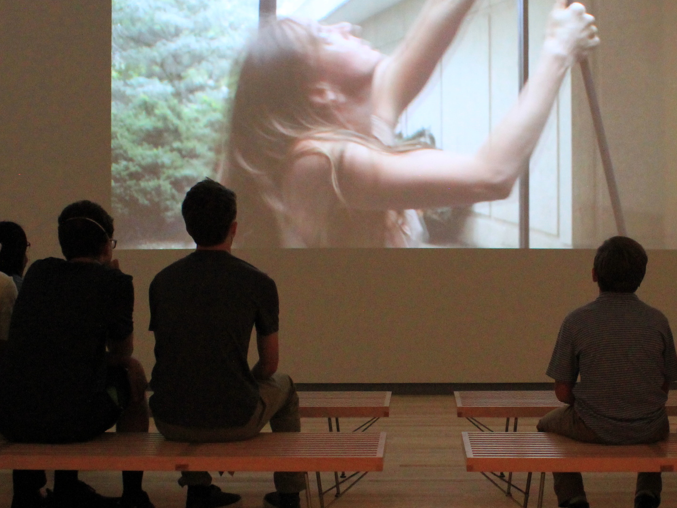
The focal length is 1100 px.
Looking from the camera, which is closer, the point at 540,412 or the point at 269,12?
the point at 540,412

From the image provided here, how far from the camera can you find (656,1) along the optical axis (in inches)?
289

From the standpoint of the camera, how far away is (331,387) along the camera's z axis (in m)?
7.52

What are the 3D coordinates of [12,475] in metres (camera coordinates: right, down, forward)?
(-1.29, 0.88, 4.49)

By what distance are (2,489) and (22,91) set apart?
3765 millimetres

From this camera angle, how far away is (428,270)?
7.36 meters

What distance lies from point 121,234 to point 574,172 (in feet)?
10.0

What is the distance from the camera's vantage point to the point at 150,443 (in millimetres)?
3517

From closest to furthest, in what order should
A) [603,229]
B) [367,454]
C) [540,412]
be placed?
[367,454], [540,412], [603,229]

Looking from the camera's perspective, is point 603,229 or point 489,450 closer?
point 489,450

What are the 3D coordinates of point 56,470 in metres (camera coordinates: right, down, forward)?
(-0.92, 0.71, 3.70)

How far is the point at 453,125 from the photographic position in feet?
24.2

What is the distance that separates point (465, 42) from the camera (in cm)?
739

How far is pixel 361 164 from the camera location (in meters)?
7.38

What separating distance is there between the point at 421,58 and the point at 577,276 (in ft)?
5.86

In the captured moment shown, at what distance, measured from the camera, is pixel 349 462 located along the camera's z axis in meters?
3.17

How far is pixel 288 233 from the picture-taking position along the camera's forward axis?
293 inches

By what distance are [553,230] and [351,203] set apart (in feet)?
4.49

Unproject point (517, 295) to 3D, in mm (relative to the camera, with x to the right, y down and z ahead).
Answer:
(1197, 277, 7330)

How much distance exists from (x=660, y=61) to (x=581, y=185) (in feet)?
3.25

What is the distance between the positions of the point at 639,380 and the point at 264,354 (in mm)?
1214

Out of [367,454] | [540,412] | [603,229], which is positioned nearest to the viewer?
[367,454]

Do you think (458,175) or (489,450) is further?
(458,175)
